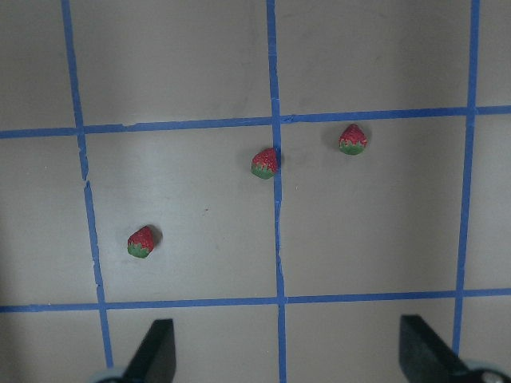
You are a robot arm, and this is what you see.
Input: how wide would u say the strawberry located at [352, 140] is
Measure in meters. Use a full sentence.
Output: A gripper closing on the strawberry located at [352, 140] needs an opening of about 0.03 meters.
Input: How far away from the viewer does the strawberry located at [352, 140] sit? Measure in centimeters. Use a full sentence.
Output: In this image, the depth of the strawberry located at [352, 140] is roughly 43 centimeters.
